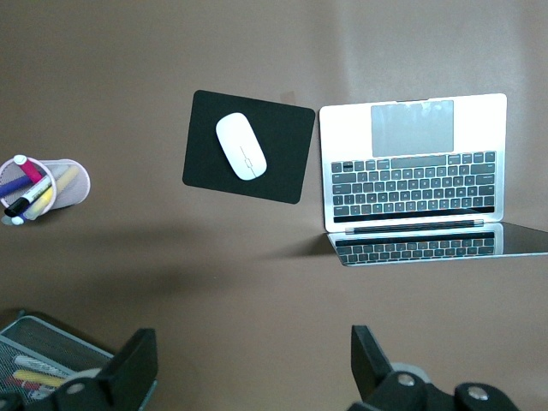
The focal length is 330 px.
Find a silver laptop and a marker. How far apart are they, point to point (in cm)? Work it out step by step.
Silver laptop: pixel (413, 169), depth ≈ 55.3 cm
Marker: pixel (27, 167), depth ≈ 48.5 cm
Difference in the image plane ≈ 59.6 cm
Depth difference = 55.3 - 48.5 = 6.8 cm
Straight-line distance = √(difference in the image plane² + depth difference²) = √(59.6² + 6.8²) = 60.0 cm
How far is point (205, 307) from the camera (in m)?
0.605
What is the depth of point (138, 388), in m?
0.130
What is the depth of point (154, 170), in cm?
57.3
